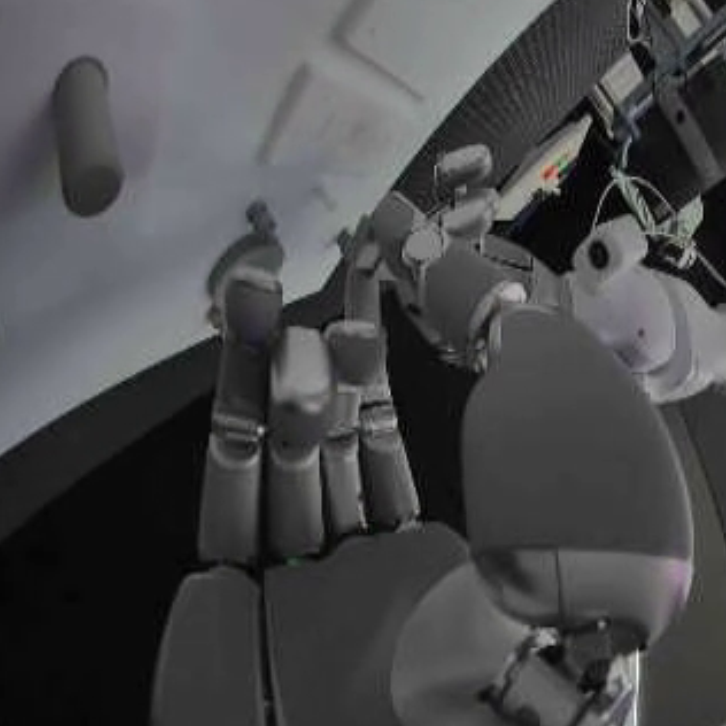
<question>Please report the distance between the lens and the spot at pixel 371,136. I need it in millimeters. Reply in plain English.</question>
<answer>The spot at pixel 371,136 lies at roughly 194mm from the camera.</answer>
<question>Which is the more distant of the spot at pixel 446,414 and the spot at pixel 203,322? Reply in plain English.</question>
<answer>For the spot at pixel 446,414 versus the spot at pixel 203,322, the deeper object is the spot at pixel 446,414.</answer>
<question>Has the spot at pixel 290,240 got more than 600mm of space between it and the camera? Return a boolean.</question>
<answer>False</answer>
<question>camera distance: the spot at pixel 524,171 less than the spot at pixel 589,47? Return a boolean.</question>
<answer>False</answer>
<question>Quick one: depth of the spot at pixel 527,143? I need it in millimeters. Reply in plain English.</question>
<answer>Looking through the camera, the spot at pixel 527,143 is about 433mm away.</answer>
<question>What's the distance between the spot at pixel 524,171 and the spot at pixel 290,240? I need it in millimeters. Reply in plain English.</question>
<answer>The estimated distance from the spot at pixel 290,240 to the spot at pixel 524,171 is 1094mm.</answer>
<question>How far off is the spot at pixel 589,47 from the spot at pixel 371,136? I need it in millimeters. Reply in plain English.</question>
<answer>The segment joining the spot at pixel 371,136 and the spot at pixel 589,47 has a length of 335mm.</answer>
